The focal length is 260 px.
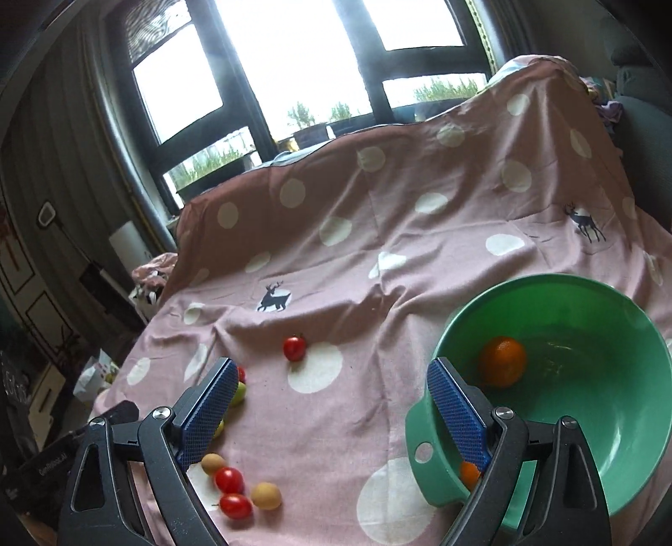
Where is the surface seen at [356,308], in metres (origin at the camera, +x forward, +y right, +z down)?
(0.303, 0.025, 0.023)

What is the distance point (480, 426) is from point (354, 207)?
0.490 m

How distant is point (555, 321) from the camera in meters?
0.177

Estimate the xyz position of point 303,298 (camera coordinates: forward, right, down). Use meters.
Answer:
(0.400, -0.049, 0.016)

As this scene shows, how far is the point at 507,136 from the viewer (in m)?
0.383

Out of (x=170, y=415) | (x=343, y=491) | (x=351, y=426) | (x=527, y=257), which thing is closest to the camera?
(x=170, y=415)

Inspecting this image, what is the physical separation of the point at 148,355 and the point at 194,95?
1.250 metres

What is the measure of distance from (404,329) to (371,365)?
4.8 centimetres

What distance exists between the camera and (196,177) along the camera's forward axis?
1.182m

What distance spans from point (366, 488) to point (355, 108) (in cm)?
134.1

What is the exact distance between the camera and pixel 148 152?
98.3 centimetres

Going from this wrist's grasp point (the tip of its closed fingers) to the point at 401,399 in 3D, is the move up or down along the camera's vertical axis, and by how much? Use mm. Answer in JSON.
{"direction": "down", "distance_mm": 57}

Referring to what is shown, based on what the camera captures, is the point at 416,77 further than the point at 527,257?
Yes

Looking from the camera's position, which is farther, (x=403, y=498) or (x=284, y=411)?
(x=284, y=411)

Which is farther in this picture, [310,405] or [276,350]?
[276,350]

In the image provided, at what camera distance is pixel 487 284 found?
275 mm

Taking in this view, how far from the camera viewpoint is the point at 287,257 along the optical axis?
20.40 inches

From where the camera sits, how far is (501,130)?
15.57 inches

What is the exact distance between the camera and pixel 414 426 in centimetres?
12.9

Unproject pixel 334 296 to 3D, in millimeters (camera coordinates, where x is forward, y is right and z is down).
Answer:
(355, 0, 11)

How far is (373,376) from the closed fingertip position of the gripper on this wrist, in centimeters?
11.8

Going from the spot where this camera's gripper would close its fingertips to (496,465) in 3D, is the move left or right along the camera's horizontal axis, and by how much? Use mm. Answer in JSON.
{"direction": "right", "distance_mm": 42}

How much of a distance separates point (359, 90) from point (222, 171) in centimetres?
80.4

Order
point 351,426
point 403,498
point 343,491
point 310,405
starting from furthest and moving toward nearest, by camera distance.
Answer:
1. point 310,405
2. point 351,426
3. point 343,491
4. point 403,498

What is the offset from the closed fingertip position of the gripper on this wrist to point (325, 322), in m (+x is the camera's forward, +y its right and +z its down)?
(0.185, -0.013, 0.005)

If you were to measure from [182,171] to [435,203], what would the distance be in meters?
1.327

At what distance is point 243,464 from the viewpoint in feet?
0.671
